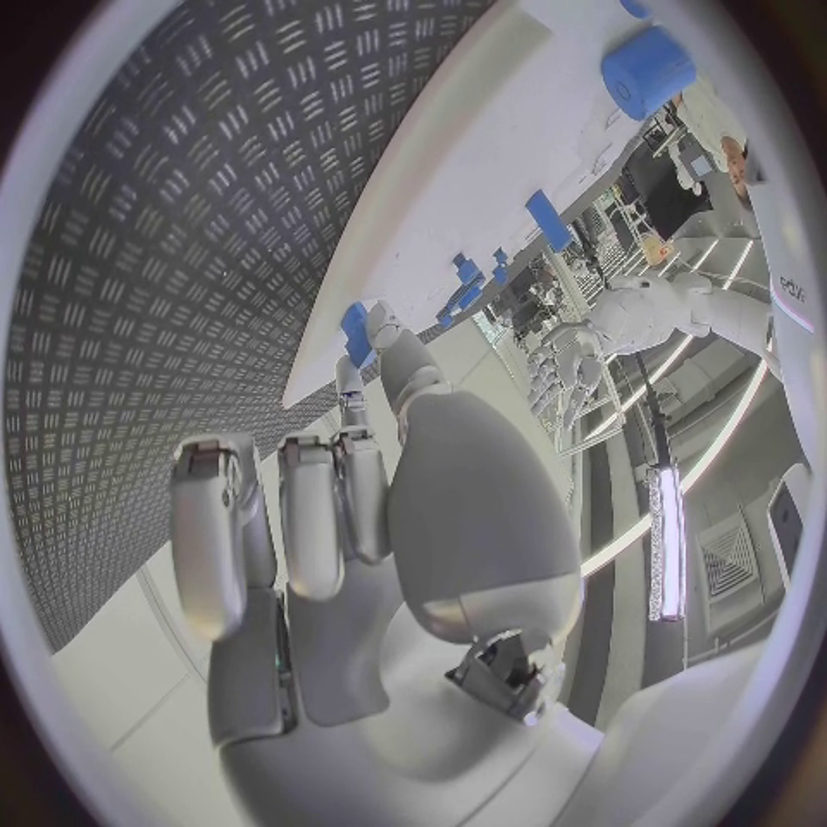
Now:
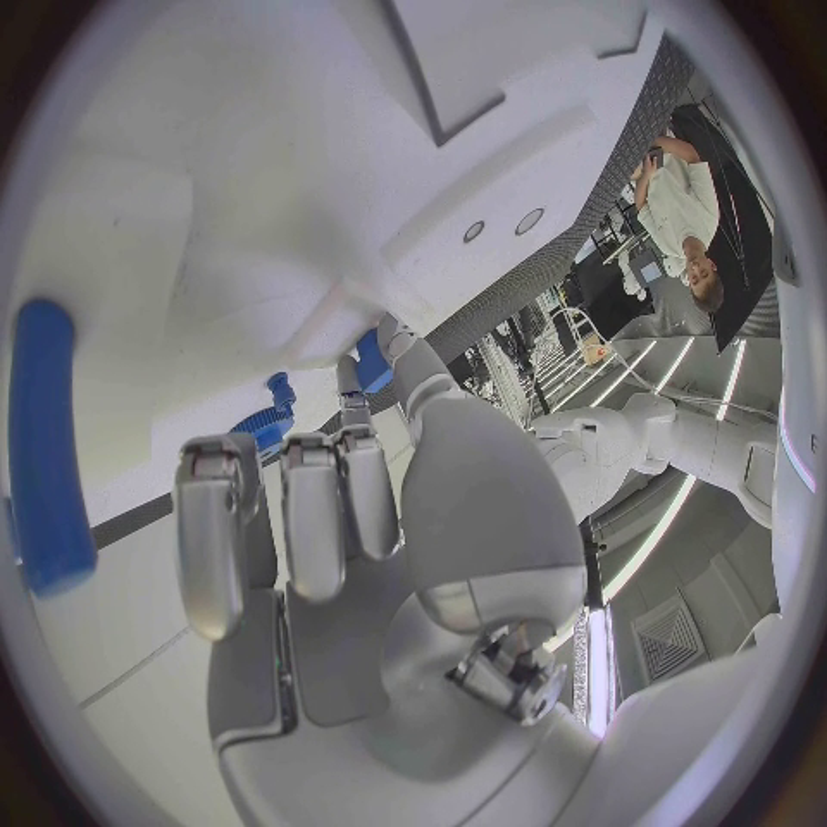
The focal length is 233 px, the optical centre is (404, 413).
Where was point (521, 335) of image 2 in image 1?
[584, 233]
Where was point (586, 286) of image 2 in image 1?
[639, 181]
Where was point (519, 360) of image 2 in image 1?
[586, 256]
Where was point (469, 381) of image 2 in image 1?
[534, 287]
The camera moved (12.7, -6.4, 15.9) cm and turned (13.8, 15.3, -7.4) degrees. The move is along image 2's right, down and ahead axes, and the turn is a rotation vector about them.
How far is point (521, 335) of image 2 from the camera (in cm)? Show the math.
In image 1: (584, 233)
Lens distortion: too large to triangulate
Depth ≈ 68.2 cm
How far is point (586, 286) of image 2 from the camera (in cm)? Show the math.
In image 1: (639, 181)
Lens distortion: too large to triangulate
Depth ≈ 245.3 cm
